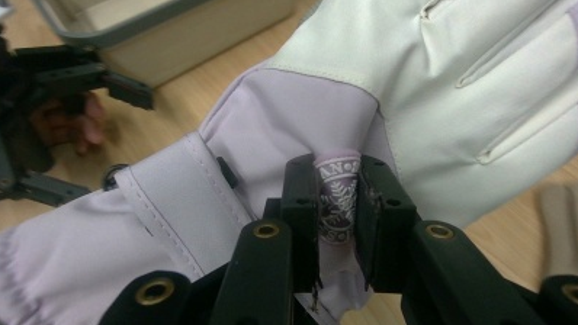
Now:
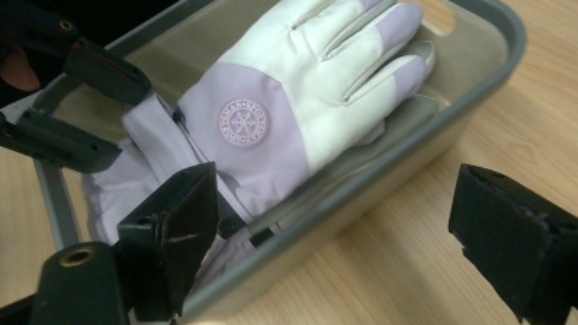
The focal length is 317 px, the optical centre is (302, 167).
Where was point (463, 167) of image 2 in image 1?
on the gripper
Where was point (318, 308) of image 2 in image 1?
[197, 91]
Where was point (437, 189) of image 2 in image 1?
[273, 38]
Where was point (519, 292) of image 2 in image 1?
on the gripper
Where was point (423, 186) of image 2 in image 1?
[265, 37]
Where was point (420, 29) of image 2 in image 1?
out of view
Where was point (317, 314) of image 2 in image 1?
[196, 94]
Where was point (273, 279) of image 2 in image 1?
[169, 71]
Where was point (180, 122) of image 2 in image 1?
moved
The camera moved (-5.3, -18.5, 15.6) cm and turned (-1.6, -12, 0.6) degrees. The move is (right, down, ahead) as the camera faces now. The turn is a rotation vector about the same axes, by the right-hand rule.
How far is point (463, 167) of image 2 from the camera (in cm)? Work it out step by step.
In image 1: it moves with the camera, so can't triangulate
Depth ≈ 9.0 cm
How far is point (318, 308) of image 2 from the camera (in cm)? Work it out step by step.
In image 1: (197, 91)
Lens distortion: small
With the camera's turn undone = (197, 91) rotated by (1.6, 12, -0.6) degrees = (266, 86)
Parallax in y = 86 − 308 = -222 px
Pixels from centre = 86 − 167 = -81 px
Depth = (focal length × move down − pixels from centre × move ahead) ÷ parallax = (317 × (-18.5) − (-81) × 15.6) ÷ (-222) = (-5864.5 − (-1263.6)) ÷ (-222) = -4600.9 ÷ (-222) = 20.7 cm
